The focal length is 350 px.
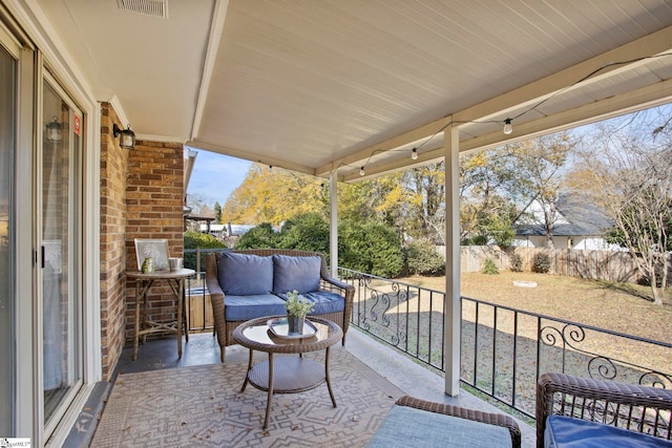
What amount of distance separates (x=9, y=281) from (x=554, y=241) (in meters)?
11.9

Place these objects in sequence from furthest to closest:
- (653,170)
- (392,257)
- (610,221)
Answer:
(392,257) > (610,221) > (653,170)

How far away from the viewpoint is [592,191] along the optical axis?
25.6 ft

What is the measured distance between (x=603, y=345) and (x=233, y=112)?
6.41 metres

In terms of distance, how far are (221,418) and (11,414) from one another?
3.95 feet

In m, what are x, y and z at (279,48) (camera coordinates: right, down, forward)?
(-0.35, -1.11, 2.20)

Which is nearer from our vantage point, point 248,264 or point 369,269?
point 248,264

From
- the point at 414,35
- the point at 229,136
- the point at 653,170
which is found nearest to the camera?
the point at 414,35

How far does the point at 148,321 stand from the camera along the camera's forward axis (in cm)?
358

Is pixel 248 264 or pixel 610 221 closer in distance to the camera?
pixel 248 264

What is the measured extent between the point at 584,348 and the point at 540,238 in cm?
597

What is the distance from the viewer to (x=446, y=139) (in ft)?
9.23

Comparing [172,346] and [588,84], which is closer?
[588,84]

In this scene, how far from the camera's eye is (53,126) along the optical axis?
6.25 ft

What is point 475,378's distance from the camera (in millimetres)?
2848

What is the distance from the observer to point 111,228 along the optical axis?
2883 mm

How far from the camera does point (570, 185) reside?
872 centimetres

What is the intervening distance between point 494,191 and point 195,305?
8.86 metres

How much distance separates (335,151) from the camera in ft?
14.5

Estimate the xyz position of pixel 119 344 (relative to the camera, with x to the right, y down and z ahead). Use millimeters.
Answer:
(-2027, 1129, 3254)

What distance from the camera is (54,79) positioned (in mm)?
1903

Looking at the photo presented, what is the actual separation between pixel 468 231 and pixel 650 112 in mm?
5003

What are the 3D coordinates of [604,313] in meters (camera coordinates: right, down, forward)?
(5.41, 1.80, 7.02)
